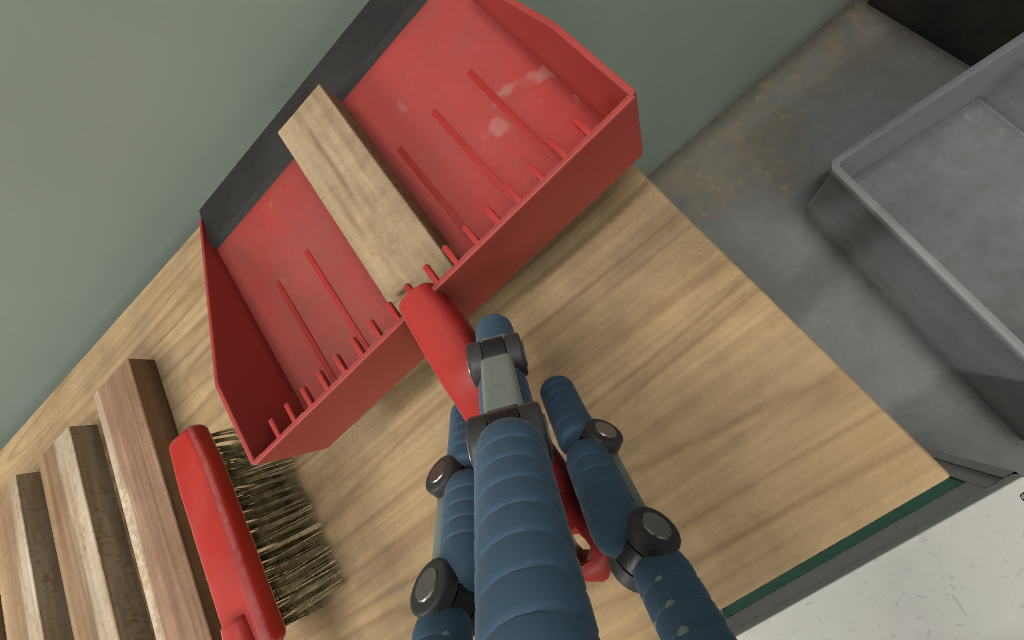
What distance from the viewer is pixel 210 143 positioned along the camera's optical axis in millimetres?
418

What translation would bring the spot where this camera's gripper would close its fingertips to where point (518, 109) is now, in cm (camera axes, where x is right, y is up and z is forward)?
(0.4, 14.6, 5.2)

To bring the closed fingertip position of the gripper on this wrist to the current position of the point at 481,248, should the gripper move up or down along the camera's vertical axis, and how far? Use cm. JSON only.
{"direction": "up", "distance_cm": 6.1}

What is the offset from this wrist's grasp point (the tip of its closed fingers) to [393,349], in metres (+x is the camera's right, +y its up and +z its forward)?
(-0.056, 0.017, 0.027)

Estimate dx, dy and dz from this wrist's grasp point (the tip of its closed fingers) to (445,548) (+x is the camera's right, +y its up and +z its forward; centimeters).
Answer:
(-1.8, -3.6, -5.3)

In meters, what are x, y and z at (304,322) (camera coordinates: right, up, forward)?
(-0.132, -0.002, 0.263)

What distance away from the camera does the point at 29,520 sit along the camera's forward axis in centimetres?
43.1

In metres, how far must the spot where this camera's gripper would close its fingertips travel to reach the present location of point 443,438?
0.14

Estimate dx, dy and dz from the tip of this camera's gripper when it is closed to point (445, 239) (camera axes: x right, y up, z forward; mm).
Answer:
(-36, 76, 58)

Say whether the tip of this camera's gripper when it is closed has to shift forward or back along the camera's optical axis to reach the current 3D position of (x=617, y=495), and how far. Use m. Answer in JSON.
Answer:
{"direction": "back", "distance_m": 0.050}

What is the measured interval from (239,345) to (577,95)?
24.2cm

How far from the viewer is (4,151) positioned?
13.20 inches

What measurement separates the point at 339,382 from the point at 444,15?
223 mm

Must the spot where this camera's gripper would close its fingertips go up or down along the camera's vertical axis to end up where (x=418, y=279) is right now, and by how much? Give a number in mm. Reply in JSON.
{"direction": "up", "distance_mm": 52}

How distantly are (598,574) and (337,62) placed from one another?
0.33 meters

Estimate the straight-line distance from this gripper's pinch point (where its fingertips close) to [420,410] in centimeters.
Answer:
14.8

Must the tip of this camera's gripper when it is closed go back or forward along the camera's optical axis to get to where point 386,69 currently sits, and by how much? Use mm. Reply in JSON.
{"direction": "forward", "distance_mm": 87}

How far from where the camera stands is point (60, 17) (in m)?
0.30

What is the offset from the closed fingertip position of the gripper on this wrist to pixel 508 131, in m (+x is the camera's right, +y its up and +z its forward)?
(-0.001, 0.134, 0.053)

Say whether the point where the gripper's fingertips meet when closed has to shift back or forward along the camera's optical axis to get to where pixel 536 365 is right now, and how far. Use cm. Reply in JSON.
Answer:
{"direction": "forward", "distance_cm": 10.1}
